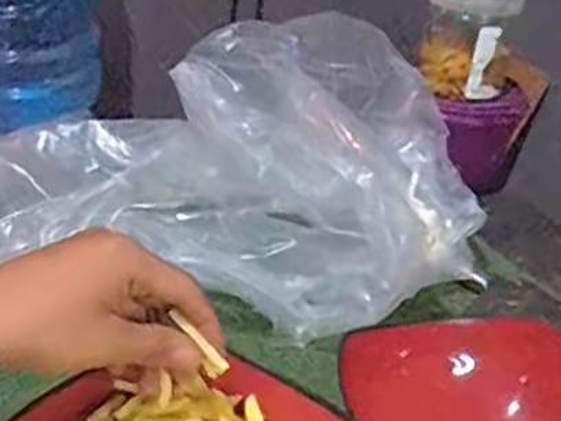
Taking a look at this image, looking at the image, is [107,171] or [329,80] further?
[329,80]

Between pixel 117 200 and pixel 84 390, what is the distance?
17.7 centimetres

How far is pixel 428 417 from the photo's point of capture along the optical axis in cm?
53.7

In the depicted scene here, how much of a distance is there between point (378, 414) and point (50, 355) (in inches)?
9.32

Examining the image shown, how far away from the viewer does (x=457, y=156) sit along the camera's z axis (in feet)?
2.698

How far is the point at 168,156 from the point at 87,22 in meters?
0.768

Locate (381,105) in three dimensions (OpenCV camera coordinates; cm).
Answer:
(8.8, -9.3, 72.4)

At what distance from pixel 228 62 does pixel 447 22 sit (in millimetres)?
240

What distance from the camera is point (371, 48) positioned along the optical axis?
2.385 ft

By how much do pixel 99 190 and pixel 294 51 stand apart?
0.683 feet

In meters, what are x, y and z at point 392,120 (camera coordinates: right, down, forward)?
(0.098, -0.080, 0.727)

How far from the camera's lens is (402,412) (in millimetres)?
535

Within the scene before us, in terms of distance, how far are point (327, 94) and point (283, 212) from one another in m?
0.108

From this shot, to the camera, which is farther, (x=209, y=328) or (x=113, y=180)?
(x=113, y=180)

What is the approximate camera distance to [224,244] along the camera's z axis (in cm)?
67.4

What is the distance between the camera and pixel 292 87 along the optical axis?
0.681 metres

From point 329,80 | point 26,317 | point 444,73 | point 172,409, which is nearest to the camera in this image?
point 26,317

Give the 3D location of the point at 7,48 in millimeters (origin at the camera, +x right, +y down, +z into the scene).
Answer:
(-449, -266, 1306)

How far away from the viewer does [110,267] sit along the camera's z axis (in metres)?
0.380

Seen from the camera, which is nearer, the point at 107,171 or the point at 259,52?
the point at 107,171

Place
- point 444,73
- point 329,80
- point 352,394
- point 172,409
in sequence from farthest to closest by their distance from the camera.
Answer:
point 444,73 > point 329,80 > point 352,394 > point 172,409

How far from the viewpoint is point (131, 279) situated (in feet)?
1.272

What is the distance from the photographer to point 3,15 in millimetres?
1282
